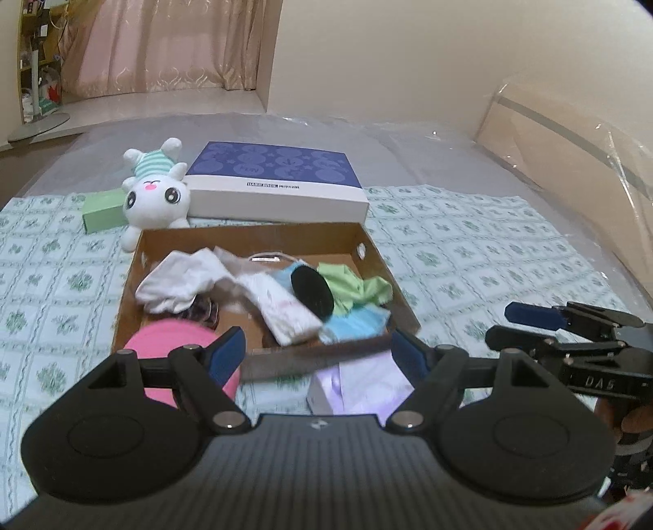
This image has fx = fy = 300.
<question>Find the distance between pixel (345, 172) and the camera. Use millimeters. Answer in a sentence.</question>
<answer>Seen from the camera, pixel (345, 172) lies at a depth of 657 mm.</answer>
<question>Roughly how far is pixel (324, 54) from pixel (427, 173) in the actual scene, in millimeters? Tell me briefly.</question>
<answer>Going straight from pixel (324, 54) to pixel (427, 173) covers 719 mm.</answer>
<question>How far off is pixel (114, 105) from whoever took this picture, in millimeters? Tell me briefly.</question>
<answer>The camera's distance to pixel (114, 105) comes out to 1261 mm.</answer>
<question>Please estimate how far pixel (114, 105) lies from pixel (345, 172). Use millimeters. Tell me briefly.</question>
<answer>The 3D distance between pixel (114, 105) and pixel (345, 172) comes to 1503 mm.</answer>
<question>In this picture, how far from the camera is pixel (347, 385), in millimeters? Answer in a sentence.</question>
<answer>The estimated depth of pixel (347, 385) from the camera is 260 mm.</answer>
